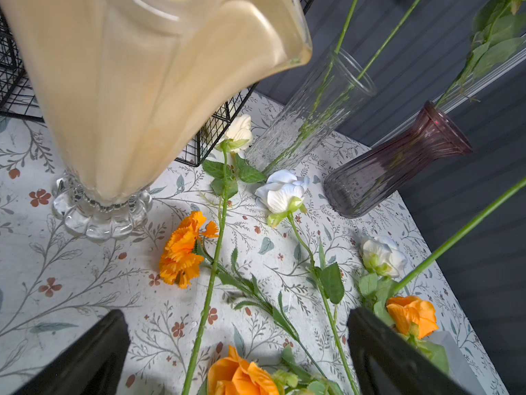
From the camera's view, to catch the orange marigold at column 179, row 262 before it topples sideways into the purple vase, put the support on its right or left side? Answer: right
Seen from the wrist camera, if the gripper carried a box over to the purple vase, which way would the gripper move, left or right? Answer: right
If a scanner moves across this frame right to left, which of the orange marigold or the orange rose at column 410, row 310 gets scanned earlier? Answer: the orange rose
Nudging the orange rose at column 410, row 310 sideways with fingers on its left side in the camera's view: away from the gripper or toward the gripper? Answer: away from the gripper
